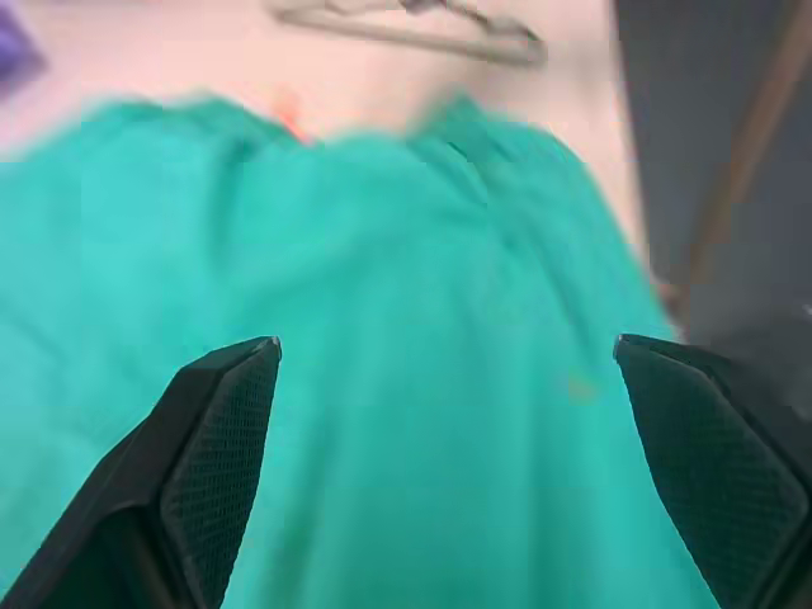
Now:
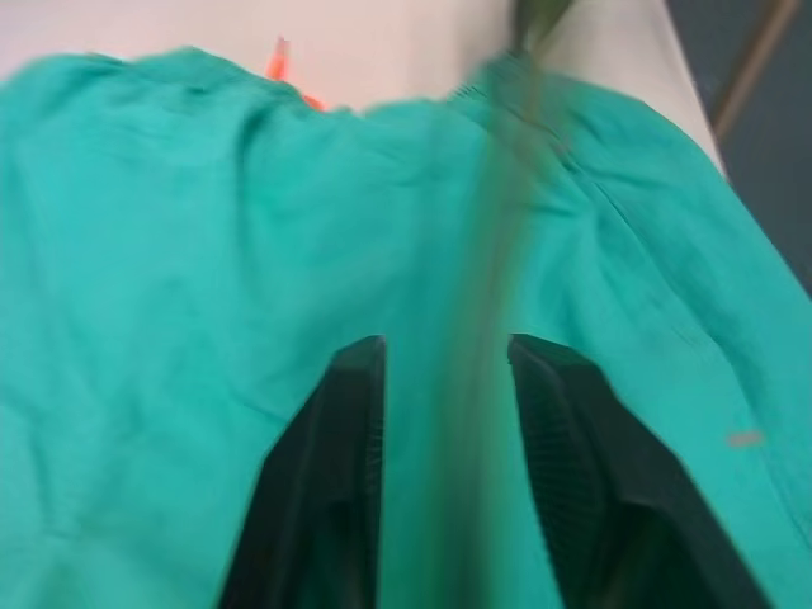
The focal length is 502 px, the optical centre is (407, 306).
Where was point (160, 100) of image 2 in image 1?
[184, 134]
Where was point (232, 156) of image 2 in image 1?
[227, 174]
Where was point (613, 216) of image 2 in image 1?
[510, 223]
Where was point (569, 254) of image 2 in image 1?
[471, 251]
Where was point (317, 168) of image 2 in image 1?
[287, 183]
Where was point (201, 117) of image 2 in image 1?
[209, 146]
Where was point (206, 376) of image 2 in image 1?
[184, 330]
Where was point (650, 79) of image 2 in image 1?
[582, 121]
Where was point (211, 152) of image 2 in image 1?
[212, 171]
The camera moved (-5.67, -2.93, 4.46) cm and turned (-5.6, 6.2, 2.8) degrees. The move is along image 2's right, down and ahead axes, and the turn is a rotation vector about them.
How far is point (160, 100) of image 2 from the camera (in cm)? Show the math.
In image 1: (184, 134)
Lens distortion: small
Corrected for the turn = (184, 134) rotated by (5.6, -6.2, -2.8) degrees = (94, 79)
Shift in x = 94 - 160 = -66 px
Pixels from centre = 94 - 407 = -313 px
Depth = (focal length * move right - pixels from centre * move ahead) / shift = (502 * (-5.67) - (-313) * 4.46) / (-66) = (-2846.34 - (-1395.98)) / (-66) = -1450.36 / (-66) = 22.0 cm
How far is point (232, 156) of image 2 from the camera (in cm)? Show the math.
In image 1: (227, 174)
Lens distortion: small
Corrected for the turn = (227, 174) rotated by (5.6, -6.2, -2.8) degrees = (148, 123)
Shift in x = 148 - 232 = -84 px
Pixels from centre = 148 - 407 = -259 px
Depth = (focal length * move right - pixels from centre * move ahead) / shift = (502 * (-5.67) - (-259) * 4.46) / (-84) = (-2846.34 - (-1155.14)) / (-84) = -1691.2 / (-84) = 20.1 cm
